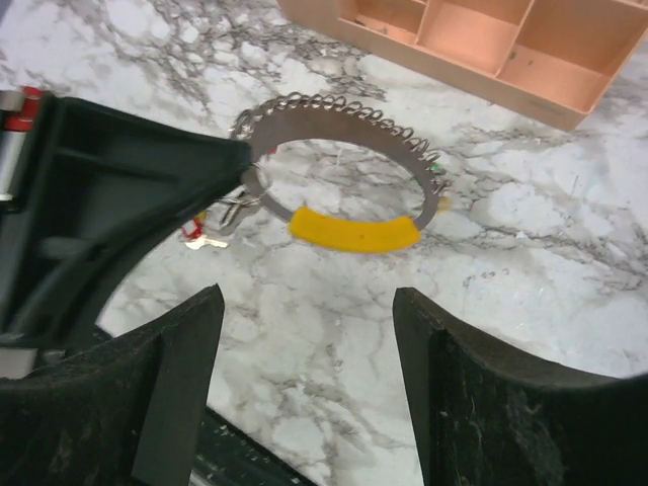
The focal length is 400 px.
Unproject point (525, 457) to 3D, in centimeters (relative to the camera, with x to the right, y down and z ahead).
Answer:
(3.1, 3.2, 6.0)

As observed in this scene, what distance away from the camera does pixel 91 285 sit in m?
0.168

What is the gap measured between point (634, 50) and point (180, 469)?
384mm

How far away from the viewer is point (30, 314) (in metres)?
0.140

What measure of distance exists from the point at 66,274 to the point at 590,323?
0.393 metres

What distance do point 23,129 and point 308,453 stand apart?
1.210ft

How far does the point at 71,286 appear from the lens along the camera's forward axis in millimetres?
154

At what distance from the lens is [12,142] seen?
0.149 metres

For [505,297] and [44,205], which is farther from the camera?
[505,297]

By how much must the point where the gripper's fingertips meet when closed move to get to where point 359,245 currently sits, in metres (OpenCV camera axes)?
(0.024, -0.018, 0.055)

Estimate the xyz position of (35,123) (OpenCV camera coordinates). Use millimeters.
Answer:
(-112, -47, 152)

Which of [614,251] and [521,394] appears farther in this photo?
[614,251]

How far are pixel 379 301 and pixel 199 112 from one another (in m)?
0.296

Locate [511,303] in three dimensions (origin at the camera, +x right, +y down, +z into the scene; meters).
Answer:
(0.172, 0.054, 0.367)

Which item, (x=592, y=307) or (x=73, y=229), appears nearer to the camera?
(x=73, y=229)

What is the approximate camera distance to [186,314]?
111 mm

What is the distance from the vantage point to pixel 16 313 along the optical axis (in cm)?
14.3

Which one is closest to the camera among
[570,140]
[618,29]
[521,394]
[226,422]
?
[521,394]

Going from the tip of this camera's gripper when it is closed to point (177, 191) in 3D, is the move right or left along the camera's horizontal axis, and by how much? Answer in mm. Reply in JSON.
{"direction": "left", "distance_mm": 58}

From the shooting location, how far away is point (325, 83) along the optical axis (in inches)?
16.86

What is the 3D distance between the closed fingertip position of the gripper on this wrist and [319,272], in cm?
26.3

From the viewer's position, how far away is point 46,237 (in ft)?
0.507

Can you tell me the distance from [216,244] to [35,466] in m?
0.396

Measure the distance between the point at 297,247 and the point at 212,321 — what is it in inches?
11.33

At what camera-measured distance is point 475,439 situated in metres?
0.073

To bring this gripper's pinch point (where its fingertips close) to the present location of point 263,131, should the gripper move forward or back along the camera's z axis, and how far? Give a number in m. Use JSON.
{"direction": "forward", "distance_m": 0.055}

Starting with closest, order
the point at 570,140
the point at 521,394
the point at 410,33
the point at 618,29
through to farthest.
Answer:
1. the point at 521,394
2. the point at 618,29
3. the point at 570,140
4. the point at 410,33
